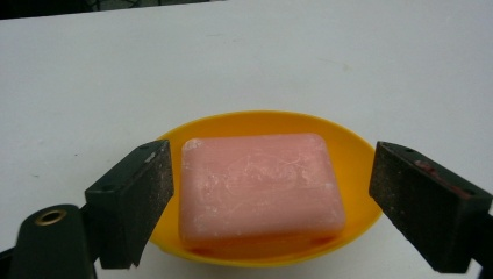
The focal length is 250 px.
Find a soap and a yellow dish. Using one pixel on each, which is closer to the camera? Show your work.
Soap: at (261, 195), depth ≈ 11.5 cm
Yellow dish: at (351, 151), depth ≈ 13.7 cm
Compare the depths: 11.5 < 13.7
Closer to the camera: soap
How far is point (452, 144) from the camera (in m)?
0.202
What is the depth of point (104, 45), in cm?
23.7
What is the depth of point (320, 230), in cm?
11.2
